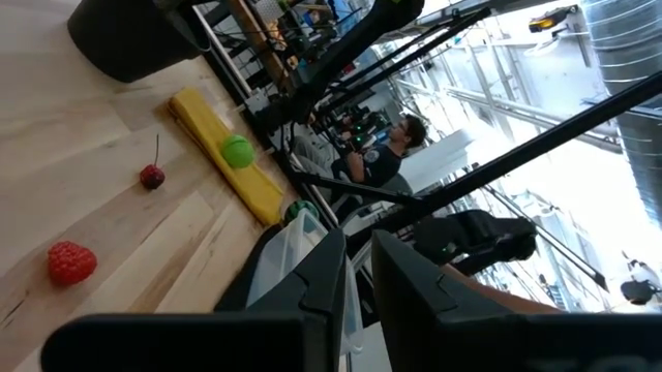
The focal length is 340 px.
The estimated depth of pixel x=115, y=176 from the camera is thirty centimetres.
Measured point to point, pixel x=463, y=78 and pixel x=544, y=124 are one hundred fifty-seven centimetres apart.
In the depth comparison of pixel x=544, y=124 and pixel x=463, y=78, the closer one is pixel x=544, y=124.
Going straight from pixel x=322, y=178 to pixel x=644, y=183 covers two hundred ninety-seven centimetres.
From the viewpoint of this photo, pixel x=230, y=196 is forty-eight centimetres away.
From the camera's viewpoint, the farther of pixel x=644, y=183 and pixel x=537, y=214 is pixel x=537, y=214.
